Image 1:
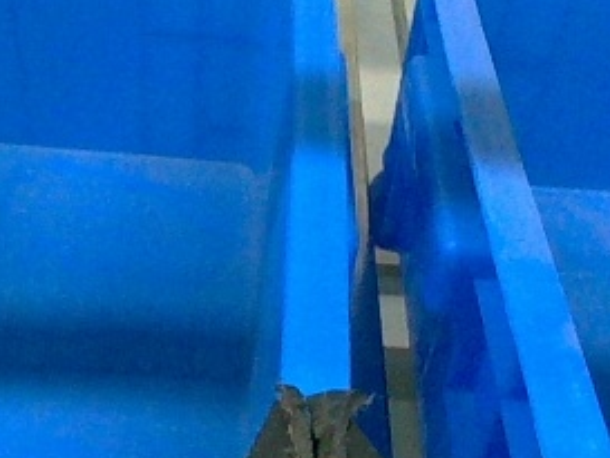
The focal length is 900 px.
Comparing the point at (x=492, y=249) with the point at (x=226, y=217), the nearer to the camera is the point at (x=492, y=249).
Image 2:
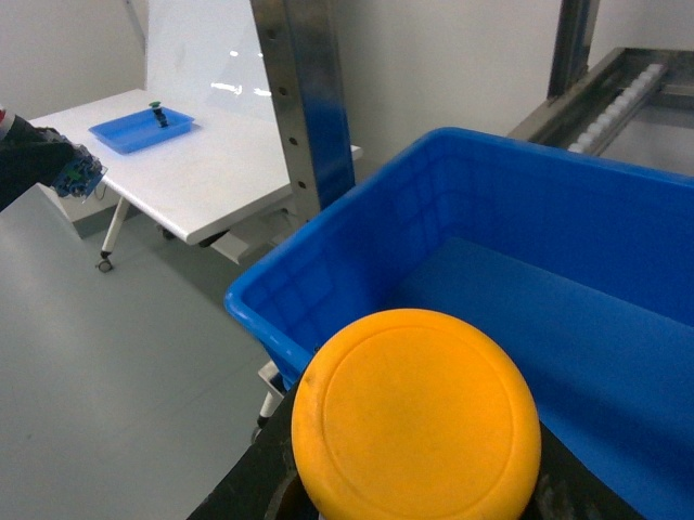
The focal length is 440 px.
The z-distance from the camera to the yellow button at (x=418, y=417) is 0.066 m.
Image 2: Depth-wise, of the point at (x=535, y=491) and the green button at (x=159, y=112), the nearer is the point at (x=535, y=491).
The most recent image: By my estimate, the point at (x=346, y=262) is 0.464 m from the camera.
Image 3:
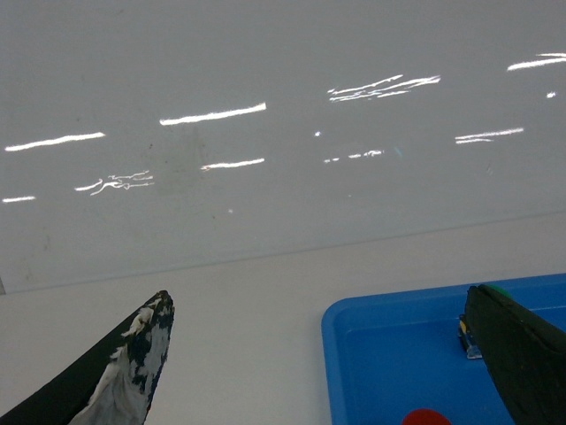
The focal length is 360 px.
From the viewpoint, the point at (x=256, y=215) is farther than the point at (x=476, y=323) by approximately 0.440 m.
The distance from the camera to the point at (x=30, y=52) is 0.483 m.
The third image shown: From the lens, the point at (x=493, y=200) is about 0.530 m away.
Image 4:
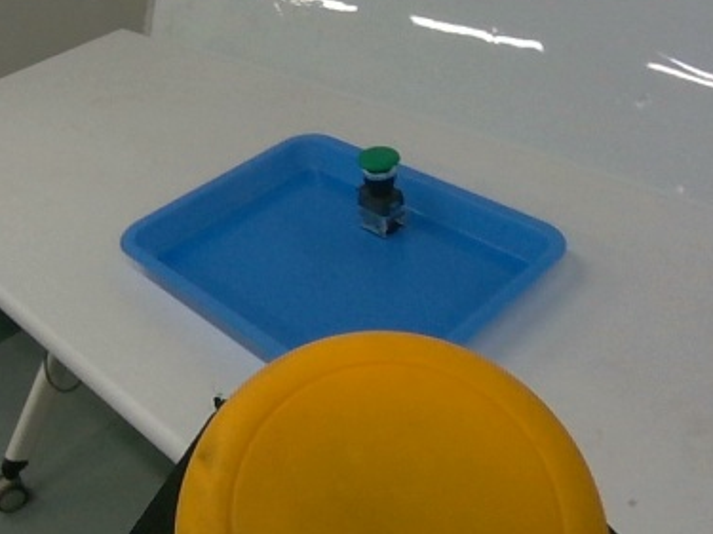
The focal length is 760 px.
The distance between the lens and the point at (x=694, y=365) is 0.561 m.
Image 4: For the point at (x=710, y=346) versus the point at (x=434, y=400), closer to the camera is the point at (x=434, y=400).
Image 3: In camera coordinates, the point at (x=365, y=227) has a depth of 0.539 m.
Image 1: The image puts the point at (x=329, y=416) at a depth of 0.097 m.
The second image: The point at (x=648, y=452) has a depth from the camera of 0.362 m.
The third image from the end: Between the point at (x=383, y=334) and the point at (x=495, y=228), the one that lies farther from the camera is the point at (x=495, y=228).
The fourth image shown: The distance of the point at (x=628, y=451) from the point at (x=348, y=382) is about 0.480 m.
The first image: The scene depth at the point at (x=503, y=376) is 0.223 m.
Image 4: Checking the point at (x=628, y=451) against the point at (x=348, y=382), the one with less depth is the point at (x=348, y=382).
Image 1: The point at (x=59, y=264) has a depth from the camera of 0.426 m.
